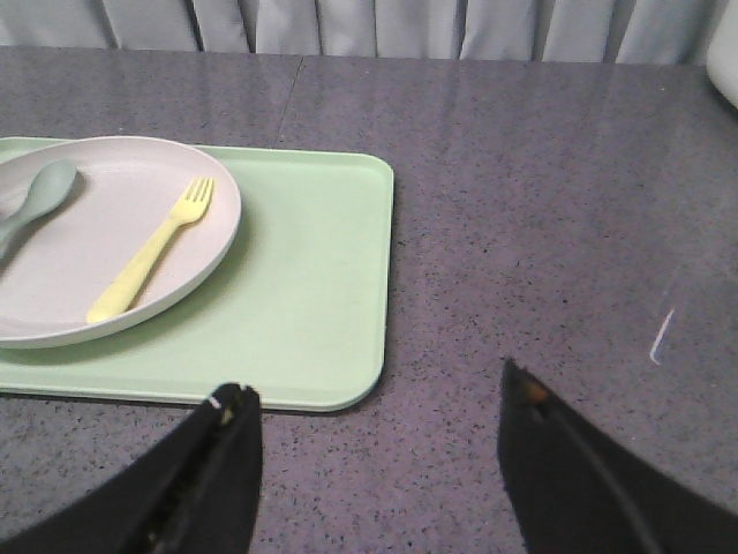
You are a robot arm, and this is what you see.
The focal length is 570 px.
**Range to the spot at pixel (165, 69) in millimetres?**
approximately 664 mm

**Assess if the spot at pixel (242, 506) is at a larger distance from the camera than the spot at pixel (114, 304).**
no

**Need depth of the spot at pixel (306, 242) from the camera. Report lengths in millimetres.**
approximately 434 mm

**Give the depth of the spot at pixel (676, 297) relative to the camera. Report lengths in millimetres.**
approximately 397 mm

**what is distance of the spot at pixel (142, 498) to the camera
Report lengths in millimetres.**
approximately 73 mm

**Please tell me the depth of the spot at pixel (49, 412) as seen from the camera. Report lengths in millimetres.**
approximately 324 mm

